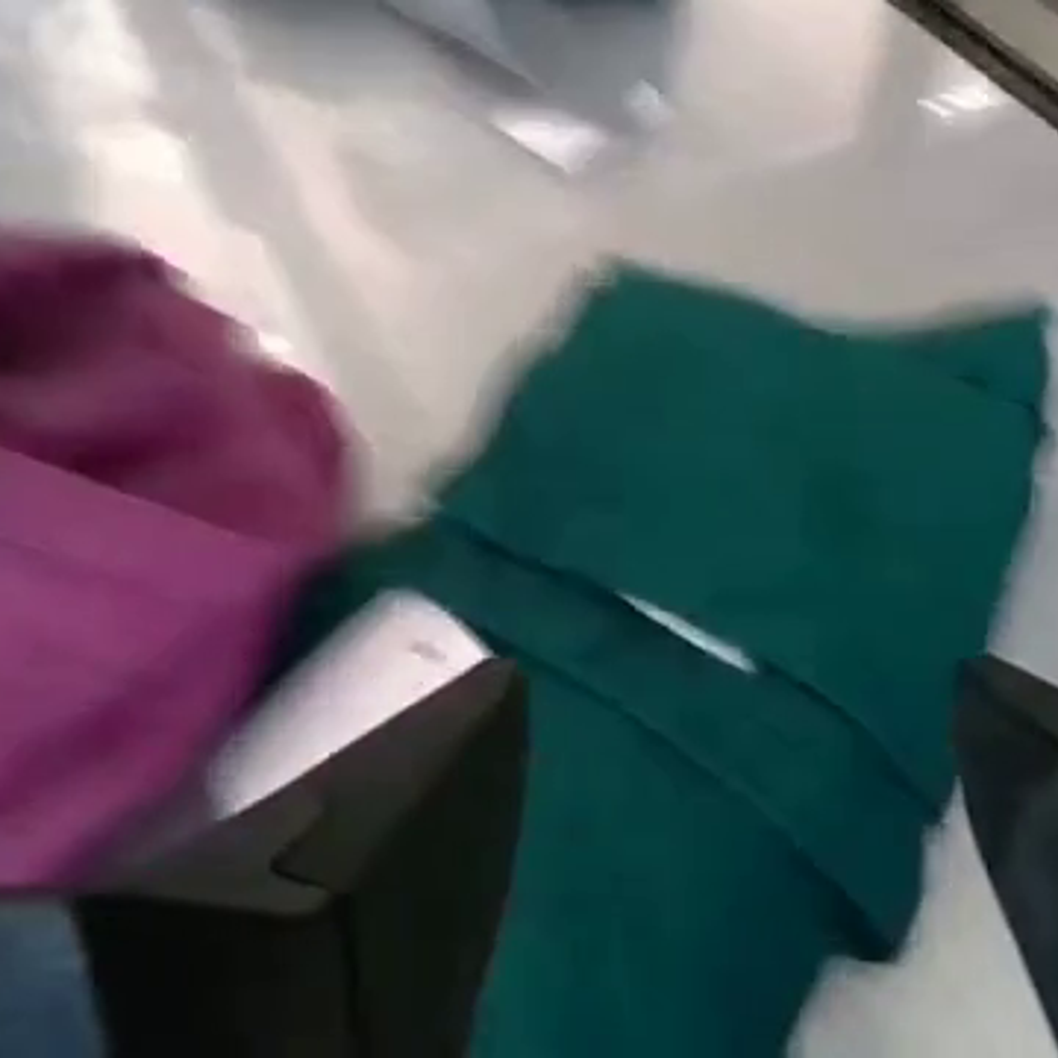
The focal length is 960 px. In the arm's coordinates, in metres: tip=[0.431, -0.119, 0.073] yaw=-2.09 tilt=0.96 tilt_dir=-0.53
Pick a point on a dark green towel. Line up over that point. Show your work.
Dark green towel: at (753, 468)
Spot straight below the gripper: (724, 858)
Error right in the picture ≈ 0.008 m
Error up in the picture ≈ 0.073 m
Picture right, in the arm's axes = (cos(yaw), sin(yaw)) = (cos(-2.09), sin(-2.09)) = (-0.496, -0.868)
Picture up, in the arm's axes = (-sin(yaw), cos(yaw)) = (0.868, -0.496)
Move = error right × picture right + error up × picture up = 0.008 × (-0.496, -0.868) + 0.073 × (0.868, -0.496) = (0.059, -0.043) m
Target = tip + move = (0.431, -0.119) + (0.059, -0.043) = (0.490, -0.162) m
Distance to move = √(0.059² + (-0.043)²) = 0.073 m
Lined up already (within 0.02 m)? 0.073 ≥ 0.02, so no
